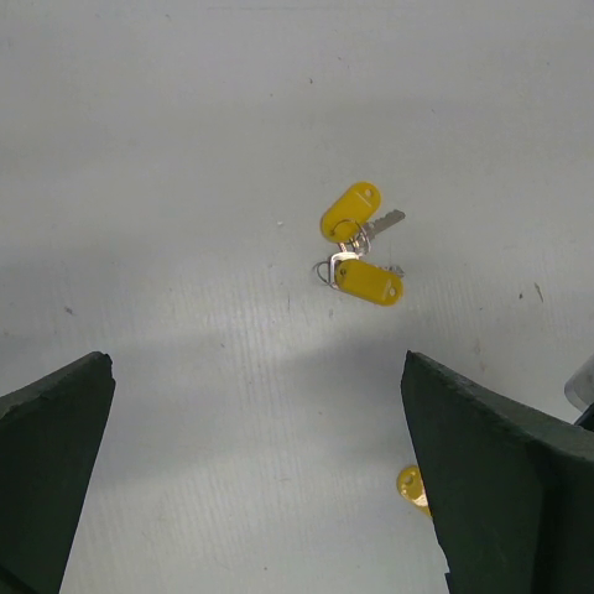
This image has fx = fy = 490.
Check whether the width of the yellow key located at 358,204 is under 2.2 in.
A. No
B. Yes
Answer: B.
Estimate the camera's range to the yellow key located at 358,204.
A. 8 in
B. 5 in
C. 12 in
Answer: C.
